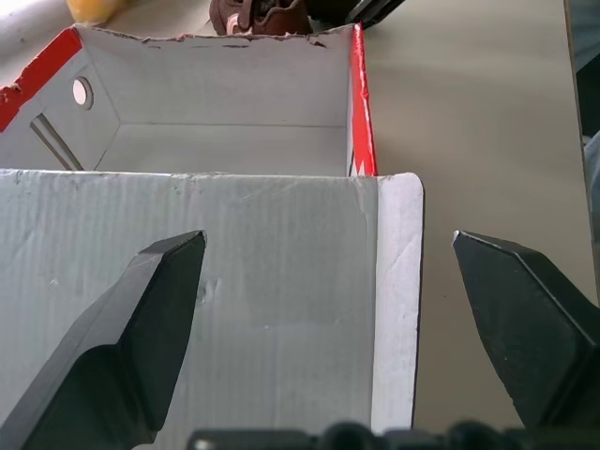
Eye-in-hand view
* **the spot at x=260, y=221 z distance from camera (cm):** 12.7
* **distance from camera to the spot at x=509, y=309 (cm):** 7.9
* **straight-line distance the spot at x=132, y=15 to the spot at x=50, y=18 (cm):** 8.2
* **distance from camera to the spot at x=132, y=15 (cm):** 39.3
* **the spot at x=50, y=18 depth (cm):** 38.2
